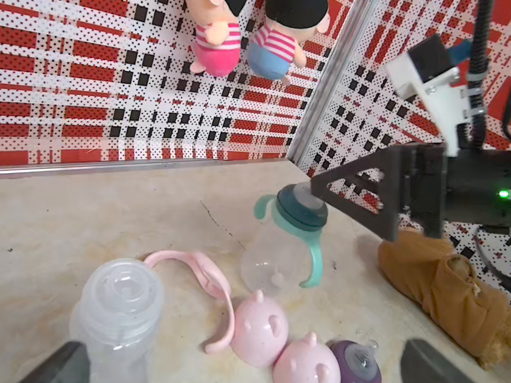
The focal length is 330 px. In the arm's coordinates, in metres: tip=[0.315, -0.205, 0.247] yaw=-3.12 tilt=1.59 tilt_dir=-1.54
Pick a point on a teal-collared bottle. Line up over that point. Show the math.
Teal-collared bottle: at (281, 248)
Where the gripper would land: below the image
Offset right in the image ≈ 0.106 m
Offset up in the image ≈ 0.273 m
Image right, in the arm's axes = (cos(yaw), sin(yaw)) = (cos(-3.12), sin(-3.12)) = (-1.000, -0.022)
Image up, in the arm's axes = (-sin(yaw), cos(yaw)) = (0.022, -1.000)
Move = offset right * image right + offset up * image up = 0.106 * (-1.000, -0.022) + 0.273 * (0.022, -1.000) = (-0.100, -0.275) m
Target = tip + move = (0.315, -0.205) + (-0.100, -0.275) = (0.215, -0.480) m
Length of the move = sqrt((-0.100)^2 + (-0.275)^2) = 0.293 m
Lined up before the move (within 0.02 m)? 0.293 >= 0.02, so no
